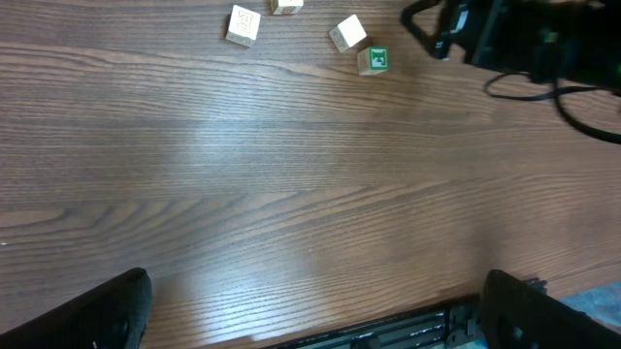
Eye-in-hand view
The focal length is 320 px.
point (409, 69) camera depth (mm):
460
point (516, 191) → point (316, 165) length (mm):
399
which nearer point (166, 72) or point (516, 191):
point (166, 72)
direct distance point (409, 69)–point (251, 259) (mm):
347
